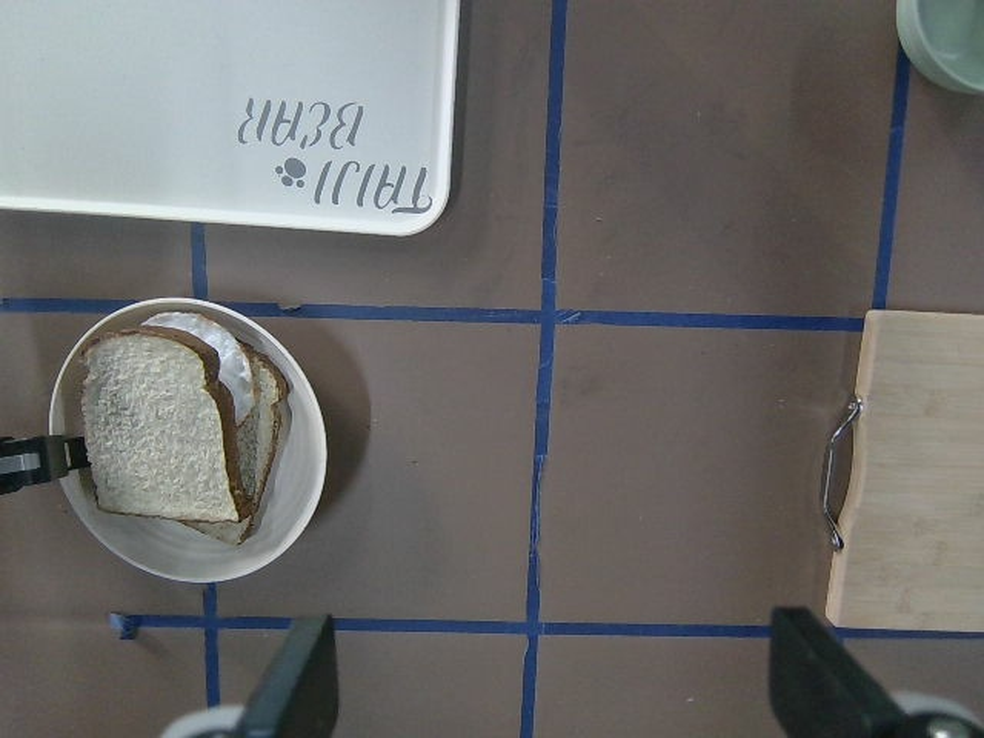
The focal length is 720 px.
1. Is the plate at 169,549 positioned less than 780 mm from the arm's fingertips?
Yes.
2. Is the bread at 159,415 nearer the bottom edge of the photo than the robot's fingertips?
No.
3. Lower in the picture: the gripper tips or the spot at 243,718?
The spot at 243,718.
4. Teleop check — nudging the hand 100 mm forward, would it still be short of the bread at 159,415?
Yes.
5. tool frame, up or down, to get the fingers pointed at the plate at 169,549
Down.
